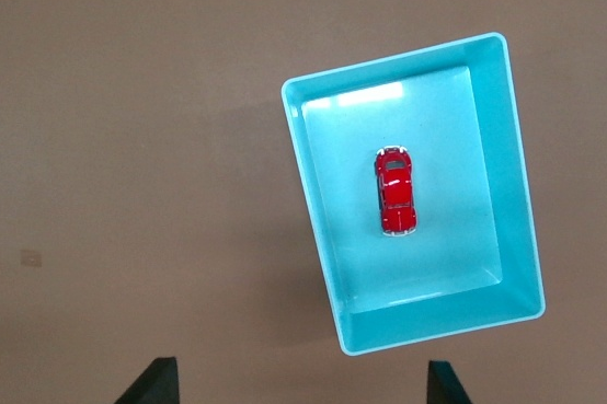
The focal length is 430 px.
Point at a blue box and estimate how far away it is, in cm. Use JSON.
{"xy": [461, 275], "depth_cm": 57.9}
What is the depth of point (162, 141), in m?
0.56
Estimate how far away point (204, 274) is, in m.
0.58
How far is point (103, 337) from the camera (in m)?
0.60
